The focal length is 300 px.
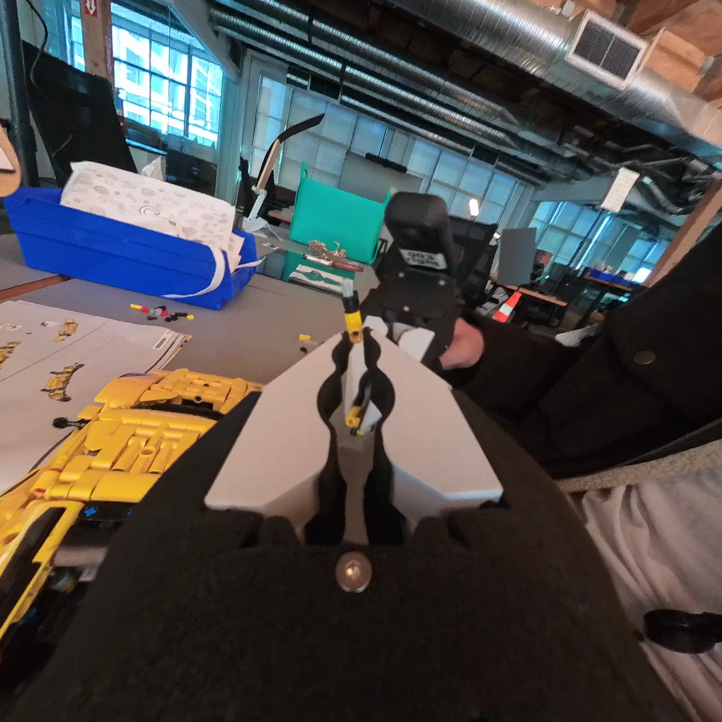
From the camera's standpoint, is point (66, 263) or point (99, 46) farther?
point (99, 46)

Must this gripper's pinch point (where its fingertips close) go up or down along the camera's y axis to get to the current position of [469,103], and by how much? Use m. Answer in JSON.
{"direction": "up", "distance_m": 3.815}

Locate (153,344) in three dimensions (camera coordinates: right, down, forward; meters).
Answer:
(-0.247, -0.020, 0.362)

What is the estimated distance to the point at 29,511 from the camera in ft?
0.428

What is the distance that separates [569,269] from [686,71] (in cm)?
225.4

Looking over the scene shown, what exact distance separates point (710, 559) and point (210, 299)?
0.609 m

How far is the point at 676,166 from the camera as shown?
4.318 m

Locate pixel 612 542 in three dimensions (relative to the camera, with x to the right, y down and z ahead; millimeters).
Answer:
(217, 156, 261)

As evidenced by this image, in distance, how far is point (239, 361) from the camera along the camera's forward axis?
38.7cm

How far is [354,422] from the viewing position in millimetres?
237

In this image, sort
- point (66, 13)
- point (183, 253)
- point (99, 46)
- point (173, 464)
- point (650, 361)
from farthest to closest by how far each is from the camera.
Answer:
point (66, 13), point (99, 46), point (183, 253), point (650, 361), point (173, 464)

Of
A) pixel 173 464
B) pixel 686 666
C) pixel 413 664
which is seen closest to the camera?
pixel 413 664

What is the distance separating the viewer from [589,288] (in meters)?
4.041

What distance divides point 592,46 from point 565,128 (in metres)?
2.222

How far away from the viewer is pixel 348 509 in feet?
0.805

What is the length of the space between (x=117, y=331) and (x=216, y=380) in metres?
0.189

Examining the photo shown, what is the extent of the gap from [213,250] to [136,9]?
639.8 centimetres

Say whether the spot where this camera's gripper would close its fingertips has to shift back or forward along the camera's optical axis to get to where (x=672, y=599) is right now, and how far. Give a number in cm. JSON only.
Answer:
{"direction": "forward", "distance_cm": 6.7}

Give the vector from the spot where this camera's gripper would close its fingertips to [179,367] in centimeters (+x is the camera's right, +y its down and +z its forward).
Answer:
(-20.5, 2.1, 19.0)

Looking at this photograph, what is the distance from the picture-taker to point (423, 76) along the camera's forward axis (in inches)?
172.19

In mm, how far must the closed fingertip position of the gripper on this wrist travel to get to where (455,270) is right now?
173

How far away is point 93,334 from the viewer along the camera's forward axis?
34.6 centimetres

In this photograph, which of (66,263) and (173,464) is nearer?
(173,464)

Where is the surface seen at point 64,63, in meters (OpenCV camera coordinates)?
(-0.956, -0.957, 0.975)

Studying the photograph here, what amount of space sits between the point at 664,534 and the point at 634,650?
0.294 metres

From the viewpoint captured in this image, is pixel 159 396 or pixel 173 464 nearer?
pixel 173 464

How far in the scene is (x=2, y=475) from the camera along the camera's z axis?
0.585 feet
